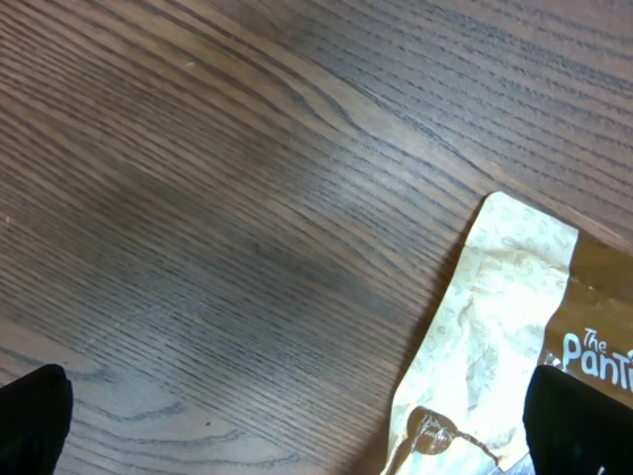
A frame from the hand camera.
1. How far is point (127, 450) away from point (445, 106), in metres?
Going straight from point (127, 450) to point (445, 106) covers 0.218 m.
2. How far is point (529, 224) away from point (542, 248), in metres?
Going straight from point (529, 224) to point (542, 248) covers 0.012 m.
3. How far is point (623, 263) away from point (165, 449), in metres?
Going straight from point (623, 263) to point (165, 449) covers 0.230 m.
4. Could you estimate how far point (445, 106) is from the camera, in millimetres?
The distance from the camera to point (445, 106) is 181 mm.
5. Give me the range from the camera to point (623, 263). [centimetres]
From where the picture was taken, point (623, 263) is about 19.8 cm away.
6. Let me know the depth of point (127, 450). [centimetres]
The camera is separated from point (127, 450) by 20.4 cm.
